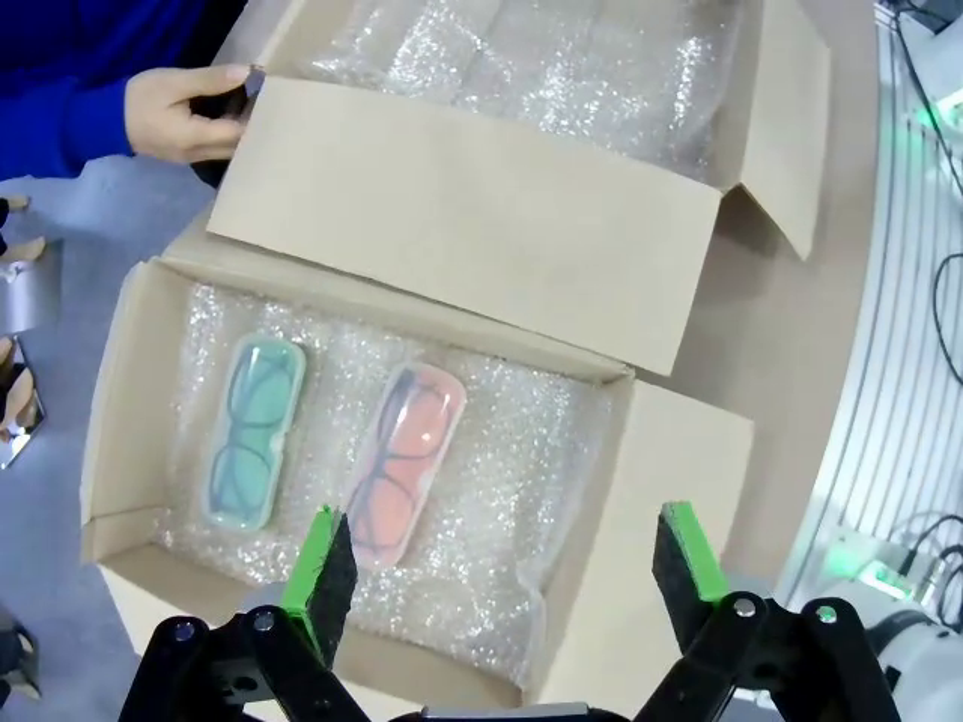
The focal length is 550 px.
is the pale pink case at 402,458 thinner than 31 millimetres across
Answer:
no
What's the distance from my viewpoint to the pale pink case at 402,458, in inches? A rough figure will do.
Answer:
roughly 17 inches
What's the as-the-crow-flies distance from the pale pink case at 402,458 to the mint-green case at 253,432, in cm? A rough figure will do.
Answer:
roughly 13 centimetres
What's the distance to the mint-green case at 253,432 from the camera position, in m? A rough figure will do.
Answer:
roughly 0.43 metres
